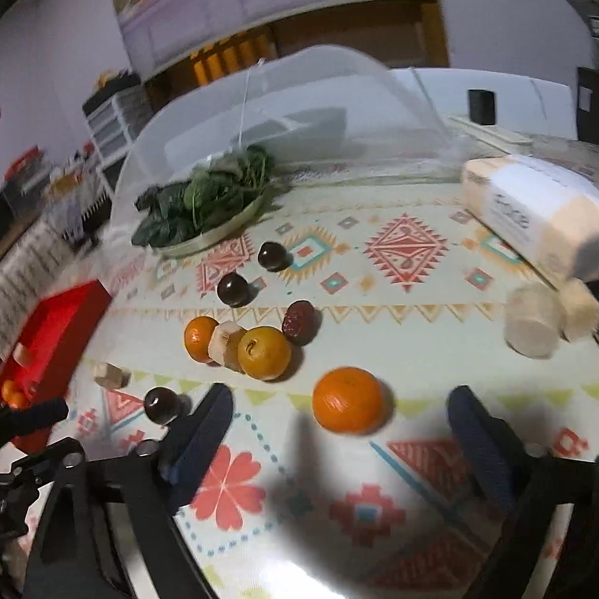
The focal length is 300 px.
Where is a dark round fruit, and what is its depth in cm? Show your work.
Position in the image: (232, 291)
Endpoints: (222, 302), (245, 279)
Size in the image = √((245 - 222)² + (302 - 279)²) = 33 px
Physical size ≈ 2.6 cm
Distance from the camera = focal length · physical size / size in the image = 300 · 2.6 / 33 = 23.6 cm
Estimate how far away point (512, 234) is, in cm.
20.7
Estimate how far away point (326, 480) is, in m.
0.14
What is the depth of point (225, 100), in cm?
40.7
